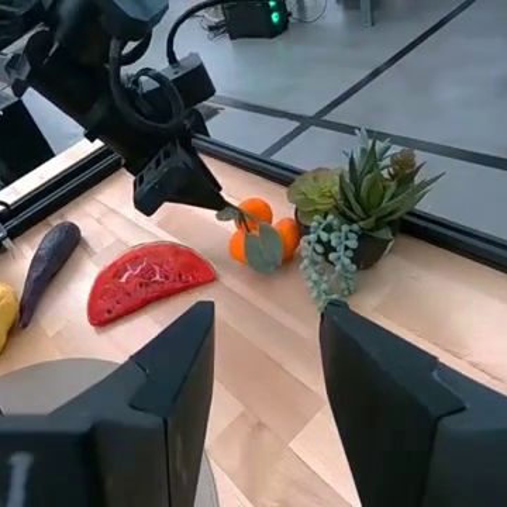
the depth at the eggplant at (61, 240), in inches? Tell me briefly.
The depth of the eggplant at (61, 240) is 24.6 in.

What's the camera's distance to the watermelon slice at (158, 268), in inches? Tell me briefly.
Looking through the camera, the watermelon slice at (158, 268) is about 20.2 in away.

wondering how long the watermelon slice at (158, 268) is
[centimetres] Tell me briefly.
From one end to the other, the watermelon slice at (158, 268) is roughly 13.3 cm.

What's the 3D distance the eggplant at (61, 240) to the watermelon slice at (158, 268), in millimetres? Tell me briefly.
The estimated distance from the watermelon slice at (158, 268) to the eggplant at (61, 240) is 192 mm.

